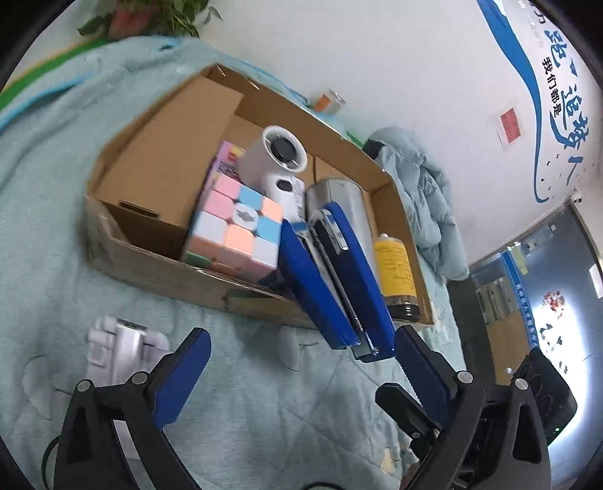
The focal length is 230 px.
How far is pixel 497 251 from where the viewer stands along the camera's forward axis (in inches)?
71.19

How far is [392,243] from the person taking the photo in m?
0.293

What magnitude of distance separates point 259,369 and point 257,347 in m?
0.021

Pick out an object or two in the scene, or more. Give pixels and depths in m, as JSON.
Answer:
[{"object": "blue stapler", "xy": [338, 279], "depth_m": 0.172}, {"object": "cardboard box", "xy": [158, 271], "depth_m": 0.131}, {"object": "pastel cube", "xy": [237, 234], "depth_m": 0.136}]

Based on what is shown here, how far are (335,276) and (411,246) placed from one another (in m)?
0.284

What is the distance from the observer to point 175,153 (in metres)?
0.161

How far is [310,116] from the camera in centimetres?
35.8

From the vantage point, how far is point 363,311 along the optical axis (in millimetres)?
167

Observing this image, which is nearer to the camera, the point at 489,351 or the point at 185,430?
the point at 185,430

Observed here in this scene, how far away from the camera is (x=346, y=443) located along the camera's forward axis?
0.204 meters

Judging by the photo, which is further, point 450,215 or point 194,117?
point 450,215

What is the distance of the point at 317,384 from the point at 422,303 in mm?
223

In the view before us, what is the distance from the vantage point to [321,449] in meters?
0.186

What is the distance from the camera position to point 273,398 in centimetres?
19.0

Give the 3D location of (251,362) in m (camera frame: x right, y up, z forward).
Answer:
(-0.046, -0.092, 0.196)

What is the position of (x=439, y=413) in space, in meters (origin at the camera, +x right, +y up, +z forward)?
(0.049, -0.054, 0.059)

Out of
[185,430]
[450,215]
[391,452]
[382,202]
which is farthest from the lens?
[450,215]

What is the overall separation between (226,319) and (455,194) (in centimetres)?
150.8
